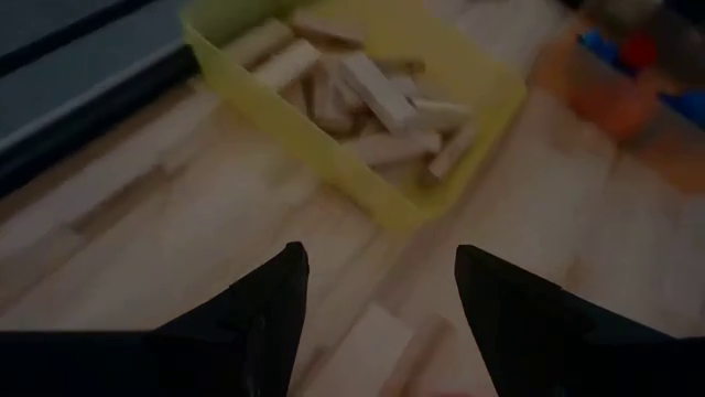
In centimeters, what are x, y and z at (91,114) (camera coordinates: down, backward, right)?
(-6.9, -27.6, -20.6)

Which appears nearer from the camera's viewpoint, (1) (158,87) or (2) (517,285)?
(2) (517,285)

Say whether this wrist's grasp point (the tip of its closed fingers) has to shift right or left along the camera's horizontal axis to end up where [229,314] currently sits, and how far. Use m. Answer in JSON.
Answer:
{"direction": "left", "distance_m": 0.032}

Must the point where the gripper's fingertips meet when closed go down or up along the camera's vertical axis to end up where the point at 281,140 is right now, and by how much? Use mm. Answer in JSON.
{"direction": "up", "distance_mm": 73}

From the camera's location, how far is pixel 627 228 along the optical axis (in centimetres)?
37.5

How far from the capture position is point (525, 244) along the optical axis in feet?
1.107

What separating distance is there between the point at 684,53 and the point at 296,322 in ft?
2.114

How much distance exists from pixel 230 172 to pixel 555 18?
505 mm

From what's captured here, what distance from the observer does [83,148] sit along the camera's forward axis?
0.278m

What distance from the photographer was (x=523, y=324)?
7.3cm

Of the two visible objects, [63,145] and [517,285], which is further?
[63,145]

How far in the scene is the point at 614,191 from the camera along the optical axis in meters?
0.393

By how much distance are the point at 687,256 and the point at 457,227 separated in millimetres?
270

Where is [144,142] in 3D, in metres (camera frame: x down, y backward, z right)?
(-0.049, -0.291, -0.173)

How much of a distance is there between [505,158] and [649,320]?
8.01 inches

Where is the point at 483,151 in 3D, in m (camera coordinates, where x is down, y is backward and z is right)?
(-0.042, -0.297, 0.107)

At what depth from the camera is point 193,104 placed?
0.317m

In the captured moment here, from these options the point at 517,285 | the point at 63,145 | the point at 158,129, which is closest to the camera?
the point at 517,285

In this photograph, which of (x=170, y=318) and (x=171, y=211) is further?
(x=171, y=211)

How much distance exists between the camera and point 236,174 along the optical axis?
29.9cm

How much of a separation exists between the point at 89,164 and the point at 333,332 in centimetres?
22.7

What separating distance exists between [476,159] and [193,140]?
239mm

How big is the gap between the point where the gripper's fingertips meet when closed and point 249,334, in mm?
58

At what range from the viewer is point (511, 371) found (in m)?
0.078

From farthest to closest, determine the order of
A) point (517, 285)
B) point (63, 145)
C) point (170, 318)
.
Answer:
point (63, 145) → point (170, 318) → point (517, 285)

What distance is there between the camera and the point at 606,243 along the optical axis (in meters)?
0.360

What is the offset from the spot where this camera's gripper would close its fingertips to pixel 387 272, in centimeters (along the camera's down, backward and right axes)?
(3.9, -18.4, 1.7)
